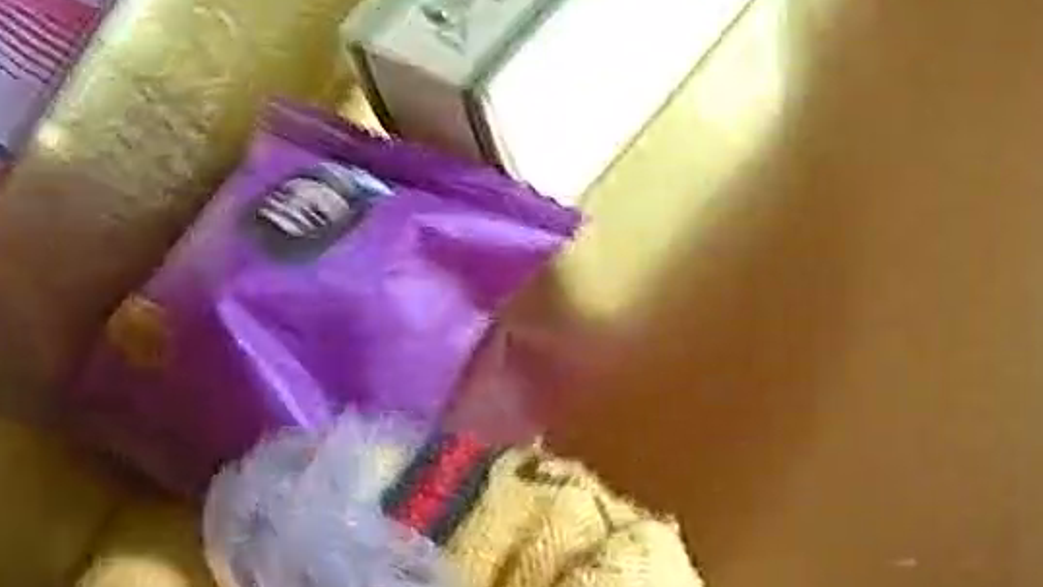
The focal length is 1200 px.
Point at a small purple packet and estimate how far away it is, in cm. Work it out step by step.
Location: (353, 262)
Endpoints: (181, 491), (433, 150)
Apparent size = √((433 - 181)² + (491 - 150)²) = 424 px
Real size ≈ 5.6 cm
Distance = focal length · real size / apparent size = 1200 · 5.6 / 424 = 15.8 cm
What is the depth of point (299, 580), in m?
0.103
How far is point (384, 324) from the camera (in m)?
0.154
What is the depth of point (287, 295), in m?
0.147
